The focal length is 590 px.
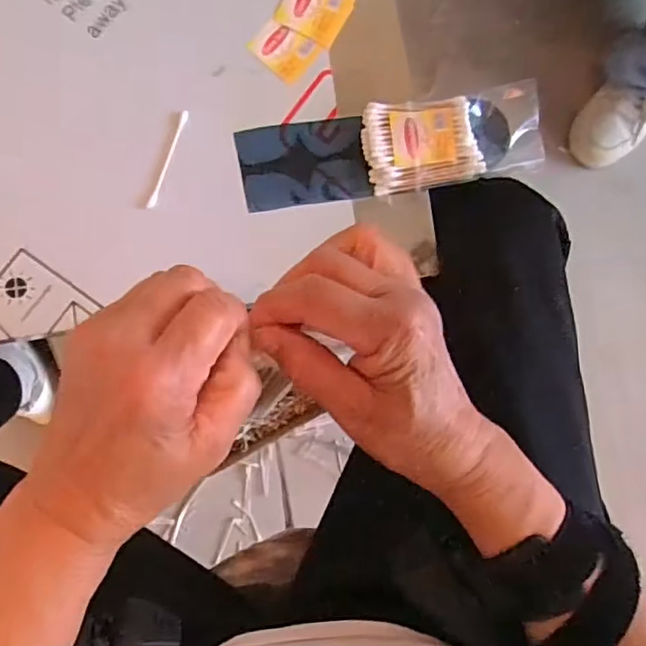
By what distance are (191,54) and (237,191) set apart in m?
0.104

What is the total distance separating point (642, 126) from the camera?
0.890 metres

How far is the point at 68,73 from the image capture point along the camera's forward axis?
41.0 centimetres

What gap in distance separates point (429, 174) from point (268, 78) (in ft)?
0.443

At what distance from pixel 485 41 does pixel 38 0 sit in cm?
75.7

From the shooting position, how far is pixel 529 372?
0.420 m

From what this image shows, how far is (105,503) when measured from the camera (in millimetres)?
229

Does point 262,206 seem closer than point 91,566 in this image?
No

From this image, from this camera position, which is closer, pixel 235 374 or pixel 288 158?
pixel 235 374

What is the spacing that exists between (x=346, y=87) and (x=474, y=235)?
0.147m

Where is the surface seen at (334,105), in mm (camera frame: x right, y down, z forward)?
(8, -159, 427)

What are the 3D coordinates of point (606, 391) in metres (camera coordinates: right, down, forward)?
(0.552, 0.133, 1.138)

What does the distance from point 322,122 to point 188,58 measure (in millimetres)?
106

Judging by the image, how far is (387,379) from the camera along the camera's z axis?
249 mm

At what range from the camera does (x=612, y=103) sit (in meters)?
0.887

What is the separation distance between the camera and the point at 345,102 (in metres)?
0.429

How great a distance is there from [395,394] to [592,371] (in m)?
1.036

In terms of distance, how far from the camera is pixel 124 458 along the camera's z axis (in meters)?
0.221

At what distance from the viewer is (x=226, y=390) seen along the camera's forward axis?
0.247 metres

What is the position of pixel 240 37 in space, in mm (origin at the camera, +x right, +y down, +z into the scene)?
(-60, -206, 422)

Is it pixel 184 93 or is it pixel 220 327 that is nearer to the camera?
pixel 220 327
